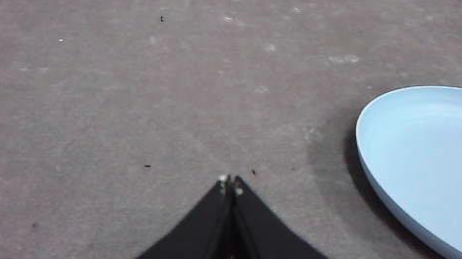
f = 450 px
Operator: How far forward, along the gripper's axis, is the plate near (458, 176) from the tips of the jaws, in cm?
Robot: 16.9 centimetres
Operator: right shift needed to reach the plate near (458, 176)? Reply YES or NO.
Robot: YES
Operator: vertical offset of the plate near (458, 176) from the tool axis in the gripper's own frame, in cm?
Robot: down: 9.2 centimetres
